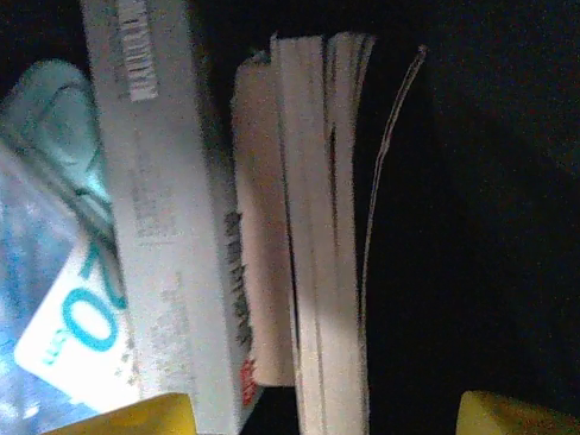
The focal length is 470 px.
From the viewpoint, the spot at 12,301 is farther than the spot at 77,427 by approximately 1.8 inches.
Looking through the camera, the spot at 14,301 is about 4.8 inches away.
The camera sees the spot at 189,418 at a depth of 3.6 inches.
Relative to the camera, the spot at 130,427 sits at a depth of 3.0 inches.
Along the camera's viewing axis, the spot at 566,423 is 2.8 inches out.
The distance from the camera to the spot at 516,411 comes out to 3.0 inches.
